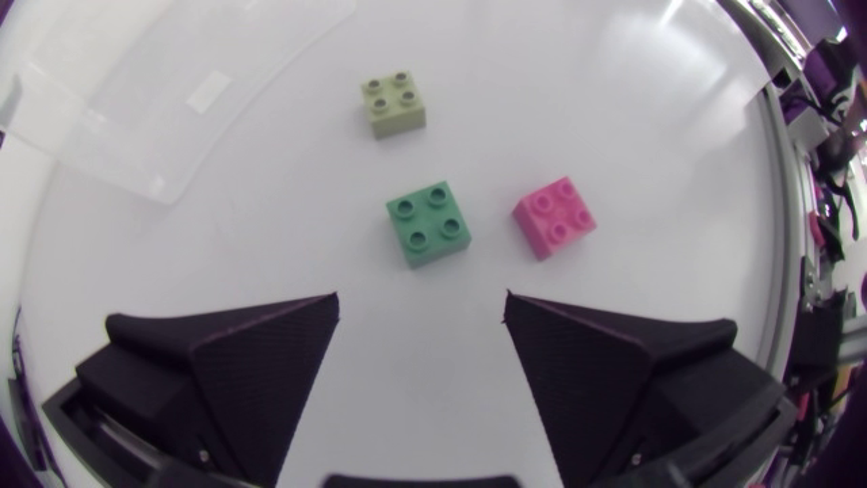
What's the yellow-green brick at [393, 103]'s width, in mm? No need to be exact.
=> 28
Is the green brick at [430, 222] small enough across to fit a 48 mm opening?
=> yes
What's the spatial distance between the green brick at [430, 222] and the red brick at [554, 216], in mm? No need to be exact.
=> 61
